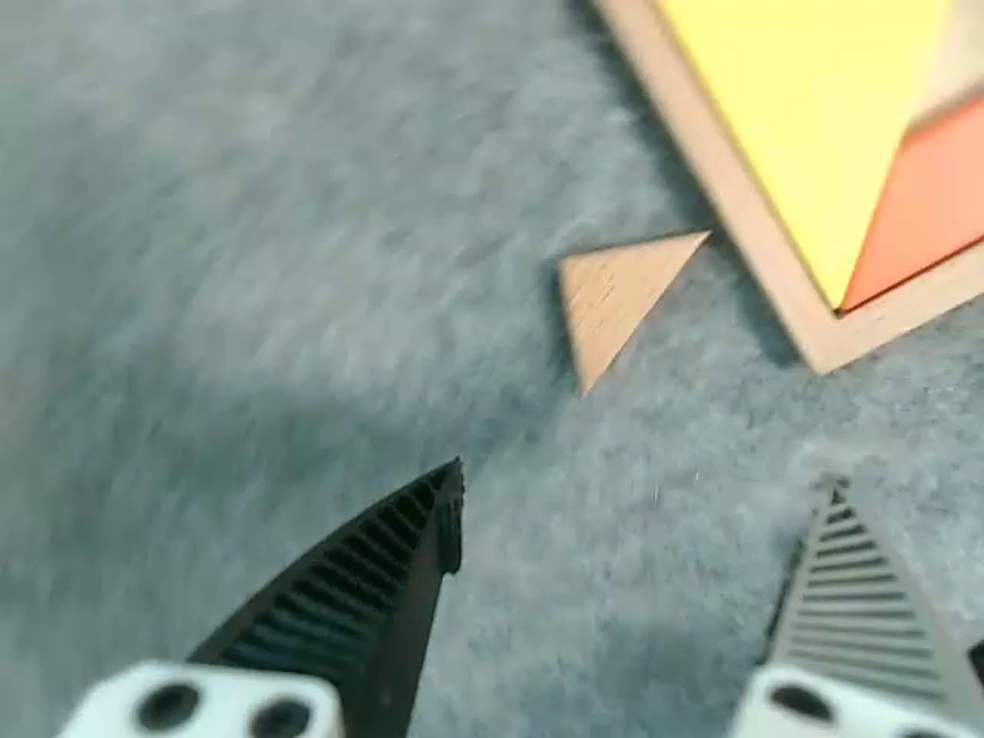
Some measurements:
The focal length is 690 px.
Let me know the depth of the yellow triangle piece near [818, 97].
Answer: 14.4 cm
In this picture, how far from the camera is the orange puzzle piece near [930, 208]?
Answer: 14.8 cm
